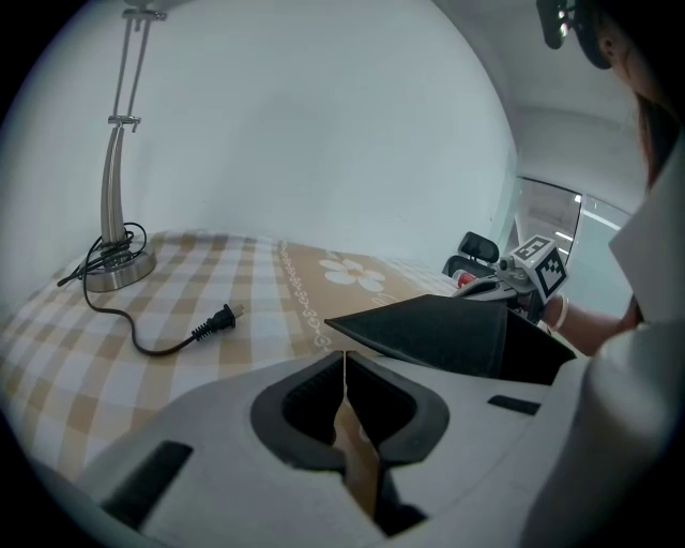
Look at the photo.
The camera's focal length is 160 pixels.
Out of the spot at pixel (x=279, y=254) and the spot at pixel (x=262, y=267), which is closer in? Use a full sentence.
Of the spot at pixel (x=279, y=254) and the spot at pixel (x=262, y=267), the lower depth value goes to the spot at pixel (x=262, y=267).

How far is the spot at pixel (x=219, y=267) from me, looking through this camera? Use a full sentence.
Along the camera's viewing axis, the spot at pixel (x=219, y=267) is 26.2cm out.

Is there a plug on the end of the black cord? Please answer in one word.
Yes

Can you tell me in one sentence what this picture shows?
A wide-angle view over a gripper's black jaws shows a table with a tan and white checkered cloth, a metal lamp with a black power cord, and a person at the right near a device with black-and-white square markers.

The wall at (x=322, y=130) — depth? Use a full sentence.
The camera depth at the wall at (x=322, y=130) is 36.1cm.

